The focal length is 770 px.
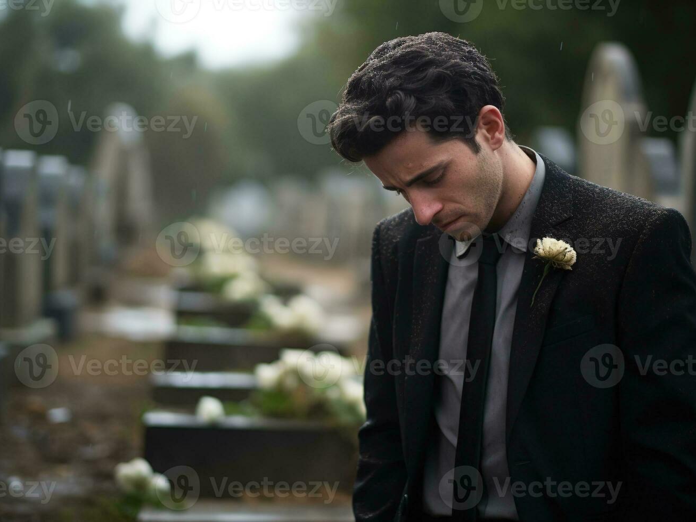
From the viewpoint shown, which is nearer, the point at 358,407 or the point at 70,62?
the point at 358,407

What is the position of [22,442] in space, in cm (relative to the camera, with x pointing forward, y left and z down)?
(623, 261, 146)

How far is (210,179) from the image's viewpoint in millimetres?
42083

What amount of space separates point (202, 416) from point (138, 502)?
629 millimetres

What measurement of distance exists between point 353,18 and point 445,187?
17.8 meters

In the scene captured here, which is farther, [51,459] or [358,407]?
[51,459]

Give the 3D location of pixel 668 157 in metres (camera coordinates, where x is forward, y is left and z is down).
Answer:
(8.04, -3.36, -1.08)

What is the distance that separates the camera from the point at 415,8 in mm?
16891

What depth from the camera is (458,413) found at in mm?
2178

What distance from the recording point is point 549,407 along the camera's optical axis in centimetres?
200

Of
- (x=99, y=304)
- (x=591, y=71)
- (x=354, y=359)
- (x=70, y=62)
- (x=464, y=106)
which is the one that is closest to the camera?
(x=464, y=106)

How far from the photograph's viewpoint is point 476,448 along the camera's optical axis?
2.05 meters

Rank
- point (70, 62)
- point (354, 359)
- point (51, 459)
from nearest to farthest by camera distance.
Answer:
1. point (51, 459)
2. point (354, 359)
3. point (70, 62)

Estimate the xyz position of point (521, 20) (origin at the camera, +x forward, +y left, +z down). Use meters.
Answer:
(15.16, -3.41, -4.74)

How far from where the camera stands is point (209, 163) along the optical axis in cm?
4218

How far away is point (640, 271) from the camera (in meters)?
1.92

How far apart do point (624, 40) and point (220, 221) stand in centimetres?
3169

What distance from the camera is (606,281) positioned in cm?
196

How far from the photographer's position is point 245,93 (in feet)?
169

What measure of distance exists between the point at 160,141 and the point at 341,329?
98.3 ft

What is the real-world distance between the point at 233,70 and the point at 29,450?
50.1 m

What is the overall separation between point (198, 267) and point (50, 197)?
2.41 m

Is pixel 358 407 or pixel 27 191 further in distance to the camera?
pixel 27 191
